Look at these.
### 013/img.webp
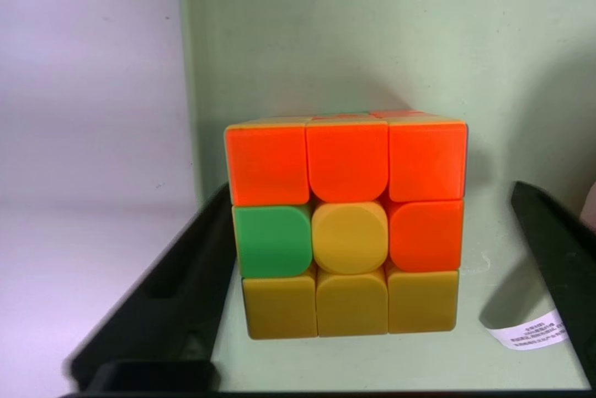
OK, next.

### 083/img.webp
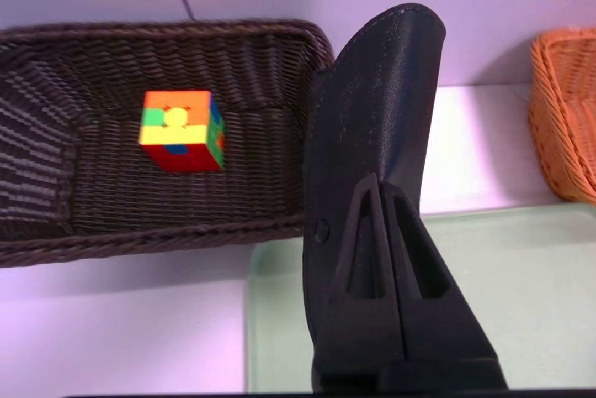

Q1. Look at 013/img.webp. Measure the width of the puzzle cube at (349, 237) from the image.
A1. 0.7 inches.

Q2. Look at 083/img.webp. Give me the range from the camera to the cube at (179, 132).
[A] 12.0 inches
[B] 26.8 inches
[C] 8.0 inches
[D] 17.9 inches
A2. [A] 12.0 inches

